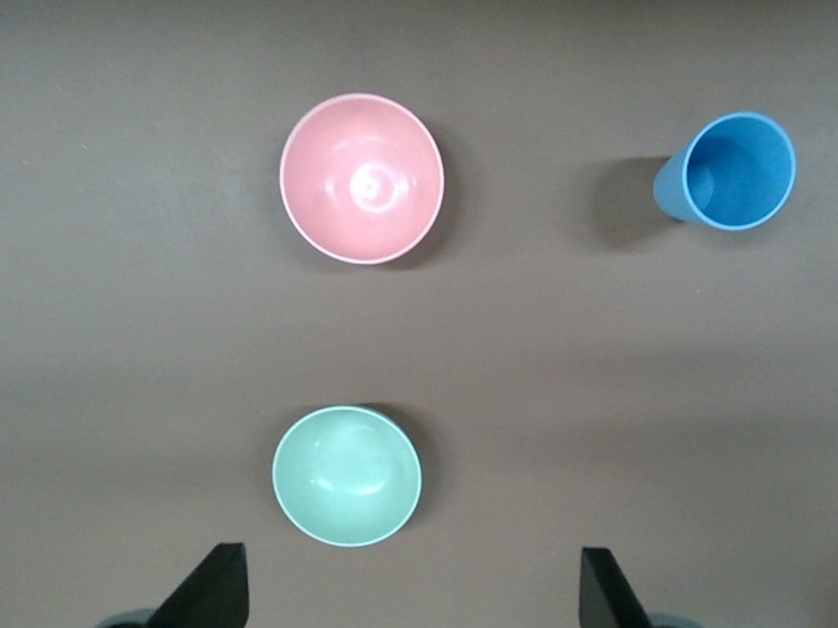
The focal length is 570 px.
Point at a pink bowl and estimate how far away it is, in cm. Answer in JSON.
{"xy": [359, 164], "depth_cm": 50.1}
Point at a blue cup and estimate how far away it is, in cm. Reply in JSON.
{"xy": [727, 182], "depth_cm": 49.0}
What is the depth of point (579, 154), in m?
0.508
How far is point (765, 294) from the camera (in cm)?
53.0
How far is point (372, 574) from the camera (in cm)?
58.7
